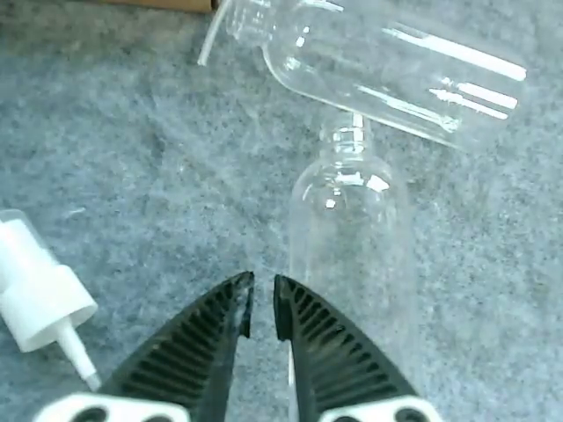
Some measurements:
Q: At what distance from the camera does point x=535, y=104 appear in inches?
A: 8.0
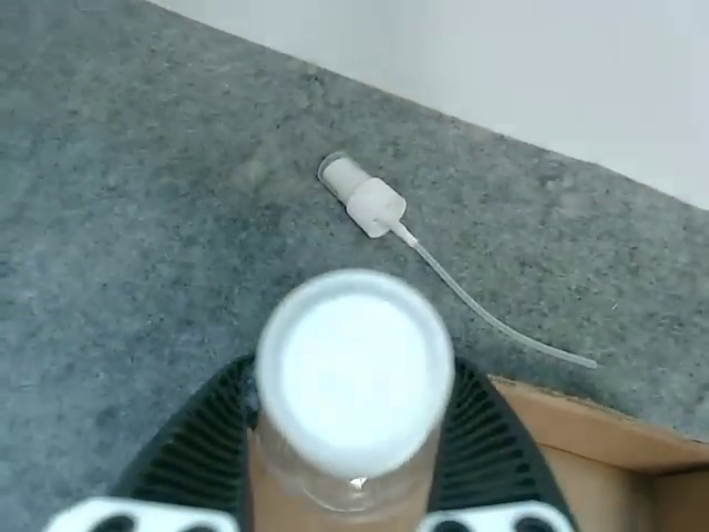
Q: At what distance from the camera does point x=203, y=245 appear in inches?
A: 9.0
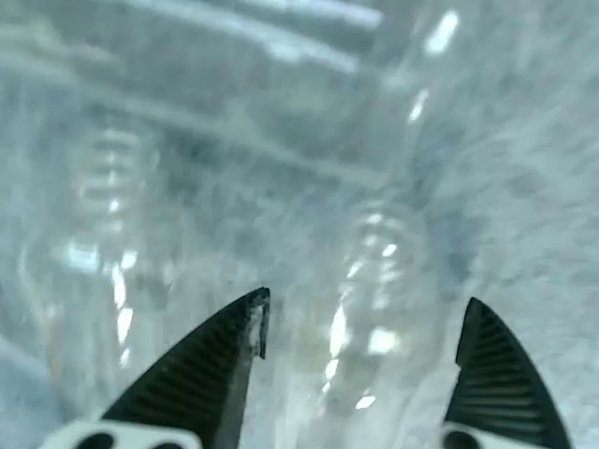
Q: At what distance from the camera does point x=489, y=268 appear in inches?
A: 4.8
